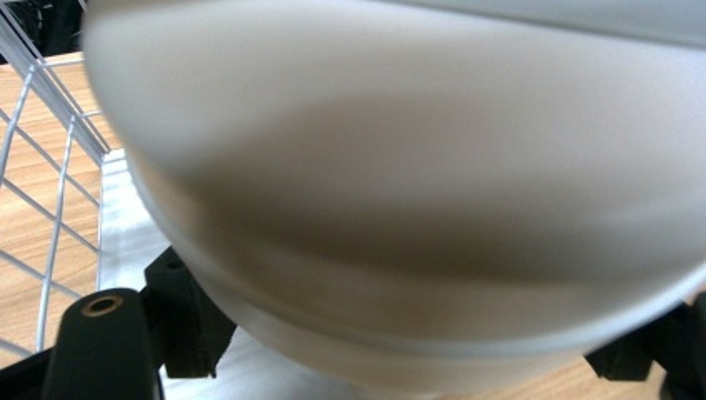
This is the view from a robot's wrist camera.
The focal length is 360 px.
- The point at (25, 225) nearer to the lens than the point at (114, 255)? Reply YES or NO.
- NO
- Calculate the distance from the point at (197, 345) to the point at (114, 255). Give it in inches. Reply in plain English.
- Straight line: 4.1 in.
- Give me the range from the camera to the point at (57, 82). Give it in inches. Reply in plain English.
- The depth is 6.2 in.
